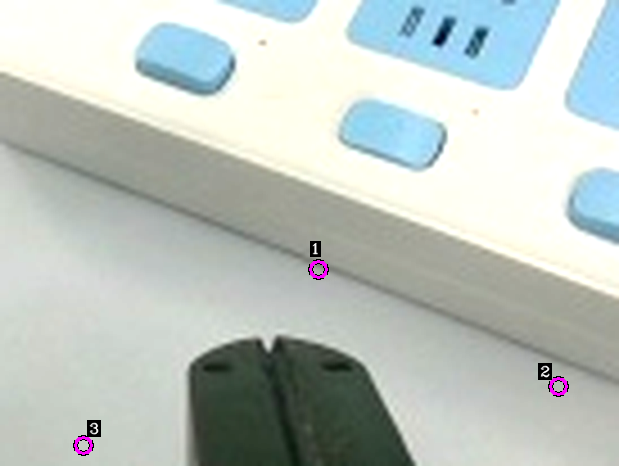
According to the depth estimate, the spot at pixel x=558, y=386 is 19.2 centimetres from the camera.
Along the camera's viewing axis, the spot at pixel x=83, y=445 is 18.3 centimetres out.
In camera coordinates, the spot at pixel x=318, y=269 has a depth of 20.4 centimetres.
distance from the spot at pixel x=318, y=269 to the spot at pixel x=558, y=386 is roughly 5.2 centimetres
